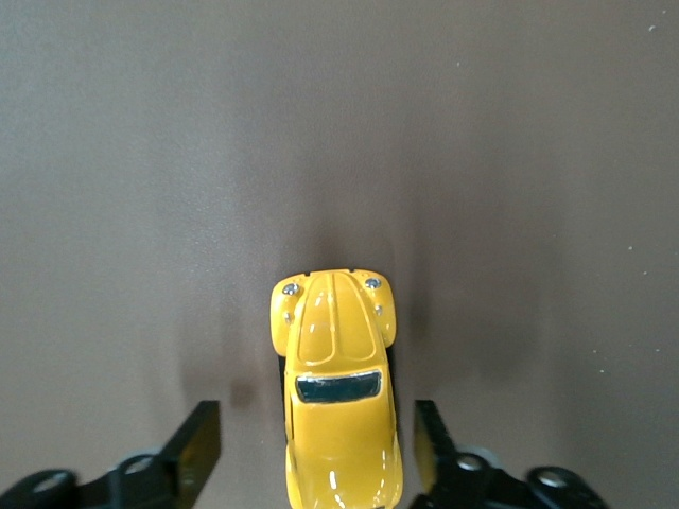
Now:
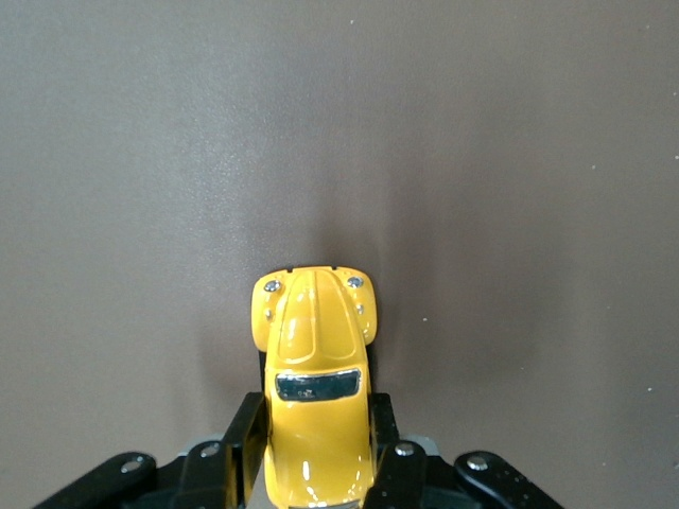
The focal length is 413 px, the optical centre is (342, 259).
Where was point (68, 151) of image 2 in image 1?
out of view
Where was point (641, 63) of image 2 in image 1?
[625, 490]
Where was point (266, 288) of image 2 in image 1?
moved
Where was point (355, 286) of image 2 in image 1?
moved
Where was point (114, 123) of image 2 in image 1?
out of view
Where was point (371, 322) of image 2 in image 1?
moved
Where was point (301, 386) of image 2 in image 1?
moved
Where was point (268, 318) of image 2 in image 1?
moved
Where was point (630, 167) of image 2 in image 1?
out of view
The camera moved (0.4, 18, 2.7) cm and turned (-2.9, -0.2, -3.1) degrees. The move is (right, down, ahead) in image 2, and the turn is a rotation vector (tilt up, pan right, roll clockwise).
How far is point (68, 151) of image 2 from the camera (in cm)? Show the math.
Same point in image 1: out of view, so can't triangulate
Depth ≈ 15.4 cm
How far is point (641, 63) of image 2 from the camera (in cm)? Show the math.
Same point in image 1: (625, 490)
Lens distortion: small
Corrected for the turn = (625, 490) rotated by (2.9, 0.2, 3.1) degrees = (607, 478)
Shift in y = 478 - 63 = 415 px
Pixels from centre = 478 - 259 = 219 px
Depth = (focal length * move down - pixels from centre * move ahead) / shift = (413 * 18 - 219 * 2.7) / 415 = (7434 - 591.3) / 415 = 6842.7 / 415 = 16.5 cm
